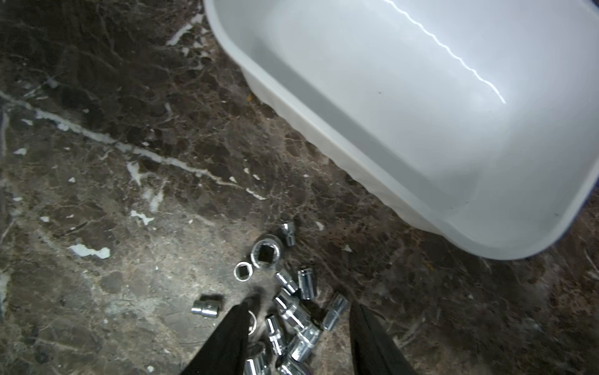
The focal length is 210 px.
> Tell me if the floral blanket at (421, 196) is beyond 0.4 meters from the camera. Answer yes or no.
Not visible.
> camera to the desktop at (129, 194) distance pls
0.171 meters.
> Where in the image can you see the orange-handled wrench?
Not in the image.
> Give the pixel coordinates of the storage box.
(422, 113)
